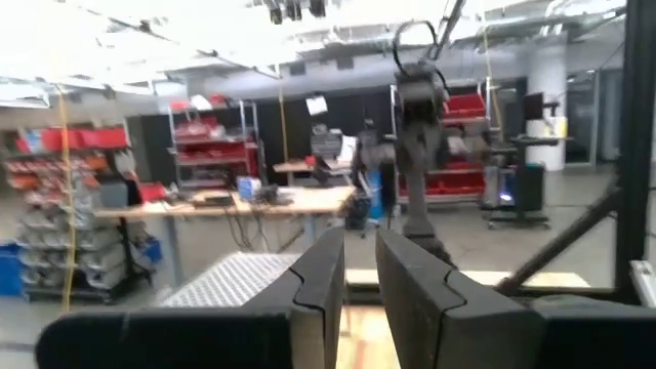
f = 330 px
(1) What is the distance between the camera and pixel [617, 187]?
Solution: From the lens, pixel [617, 187] is about 57 cm away.
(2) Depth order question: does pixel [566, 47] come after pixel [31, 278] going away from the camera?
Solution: yes
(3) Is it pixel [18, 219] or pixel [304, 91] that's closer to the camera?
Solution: Of pixel [18, 219] and pixel [304, 91], nearest the camera position is pixel [18, 219].
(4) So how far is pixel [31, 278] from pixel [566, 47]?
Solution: Taking depth into account, pixel [31, 278] and pixel [566, 47] are 655 cm apart.
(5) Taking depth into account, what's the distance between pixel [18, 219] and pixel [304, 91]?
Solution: The distance from pixel [18, 219] to pixel [304, 91] is 346 cm.
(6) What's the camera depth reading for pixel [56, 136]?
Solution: Pixel [56, 136] lies at roughly 252 cm from the camera.
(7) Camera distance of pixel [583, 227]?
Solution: Seen from the camera, pixel [583, 227] lies at a depth of 58 cm.
